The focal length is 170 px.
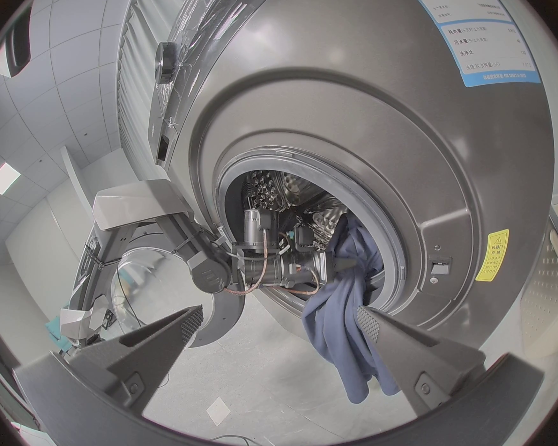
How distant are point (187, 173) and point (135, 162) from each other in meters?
3.37

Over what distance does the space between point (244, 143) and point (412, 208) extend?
0.18 meters

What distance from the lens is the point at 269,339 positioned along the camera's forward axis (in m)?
0.62

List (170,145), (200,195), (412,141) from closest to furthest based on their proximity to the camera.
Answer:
(412,141), (170,145), (200,195)

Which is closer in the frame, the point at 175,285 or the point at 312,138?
the point at 312,138

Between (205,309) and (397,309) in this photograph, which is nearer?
(397,309)

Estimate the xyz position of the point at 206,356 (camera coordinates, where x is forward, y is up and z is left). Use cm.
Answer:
(64.6, -67.6, 36.3)

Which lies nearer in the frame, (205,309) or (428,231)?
(428,231)

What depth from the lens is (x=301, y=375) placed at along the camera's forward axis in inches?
16.92

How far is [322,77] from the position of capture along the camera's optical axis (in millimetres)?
87

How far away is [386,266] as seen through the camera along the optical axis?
0.493ft

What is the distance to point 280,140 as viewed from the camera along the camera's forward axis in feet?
0.48

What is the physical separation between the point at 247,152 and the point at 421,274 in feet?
0.73

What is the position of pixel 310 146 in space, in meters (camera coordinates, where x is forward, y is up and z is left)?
(0.133, 0.065, -0.027)

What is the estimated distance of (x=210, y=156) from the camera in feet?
0.75

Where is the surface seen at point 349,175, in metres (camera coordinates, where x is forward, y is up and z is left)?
(0.127, 0.039, -0.057)

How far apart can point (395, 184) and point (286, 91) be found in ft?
0.36

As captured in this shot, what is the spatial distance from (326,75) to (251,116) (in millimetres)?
84

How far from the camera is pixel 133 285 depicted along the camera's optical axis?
33.5 cm

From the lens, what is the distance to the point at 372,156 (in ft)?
0.35

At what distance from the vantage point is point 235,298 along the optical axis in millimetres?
403

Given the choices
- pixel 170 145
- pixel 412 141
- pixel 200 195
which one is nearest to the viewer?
pixel 412 141

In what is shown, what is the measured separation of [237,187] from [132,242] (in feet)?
0.97
